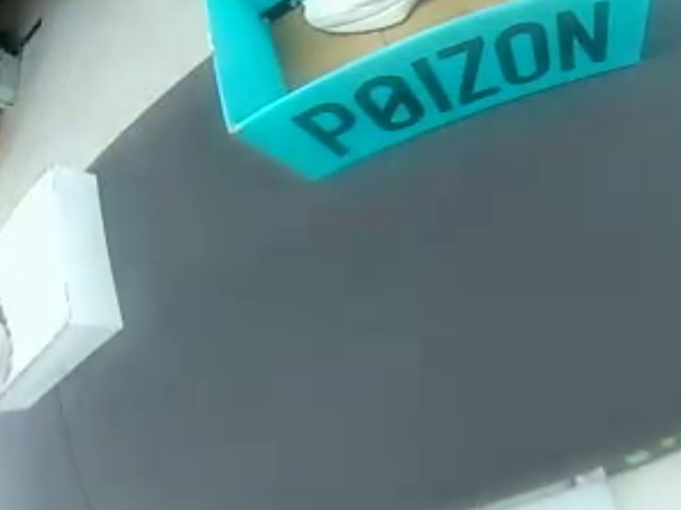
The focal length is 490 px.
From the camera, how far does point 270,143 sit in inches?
18.77

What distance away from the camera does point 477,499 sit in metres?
0.431

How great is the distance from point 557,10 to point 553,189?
0.185 m

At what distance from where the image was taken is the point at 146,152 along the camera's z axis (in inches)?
28.67

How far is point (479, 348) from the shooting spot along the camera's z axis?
1.507 feet

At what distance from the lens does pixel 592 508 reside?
2.968ft

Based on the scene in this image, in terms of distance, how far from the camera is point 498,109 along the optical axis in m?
0.495

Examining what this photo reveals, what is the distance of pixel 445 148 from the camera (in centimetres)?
51.3

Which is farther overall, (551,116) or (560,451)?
(551,116)

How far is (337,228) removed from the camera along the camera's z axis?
55.1 cm

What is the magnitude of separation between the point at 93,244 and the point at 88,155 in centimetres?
170.6

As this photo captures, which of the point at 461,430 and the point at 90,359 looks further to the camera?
the point at 90,359

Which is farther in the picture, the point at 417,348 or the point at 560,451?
the point at 417,348

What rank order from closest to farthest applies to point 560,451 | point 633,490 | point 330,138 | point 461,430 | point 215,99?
1. point 560,451
2. point 461,430
3. point 330,138
4. point 215,99
5. point 633,490

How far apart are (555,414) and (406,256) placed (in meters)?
0.223

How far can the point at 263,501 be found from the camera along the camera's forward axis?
1.762 ft

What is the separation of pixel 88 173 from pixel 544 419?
0.792 metres

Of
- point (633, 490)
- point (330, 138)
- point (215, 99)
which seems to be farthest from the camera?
point (633, 490)

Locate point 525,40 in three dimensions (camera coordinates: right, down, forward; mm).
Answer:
(156, -206, 392)

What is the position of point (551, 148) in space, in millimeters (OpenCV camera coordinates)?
(209, -120, 464)

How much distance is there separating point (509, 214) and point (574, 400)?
0.643 feet

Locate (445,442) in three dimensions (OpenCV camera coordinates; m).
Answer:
(0.105, 0.188, 0.457)

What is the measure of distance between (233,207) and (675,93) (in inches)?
21.24
